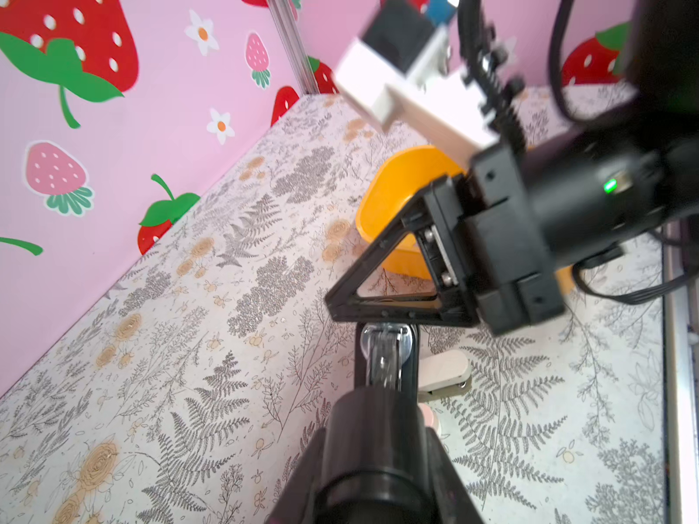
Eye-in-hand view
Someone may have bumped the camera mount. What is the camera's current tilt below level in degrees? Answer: 46
